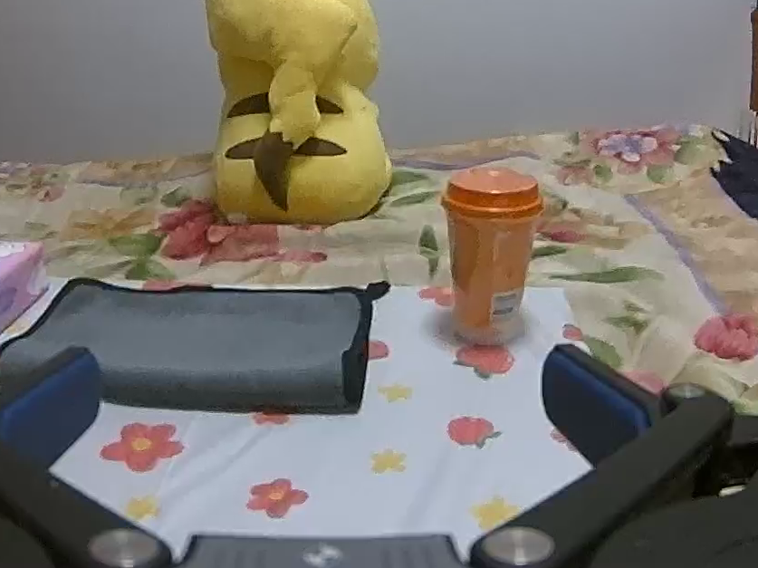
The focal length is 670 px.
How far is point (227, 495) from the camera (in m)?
0.375
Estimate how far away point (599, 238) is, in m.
0.762
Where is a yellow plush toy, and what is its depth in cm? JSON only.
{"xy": [293, 26], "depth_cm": 79.1}
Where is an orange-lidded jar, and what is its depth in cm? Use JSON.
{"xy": [494, 206], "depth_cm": 49.7}
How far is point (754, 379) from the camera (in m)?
0.461
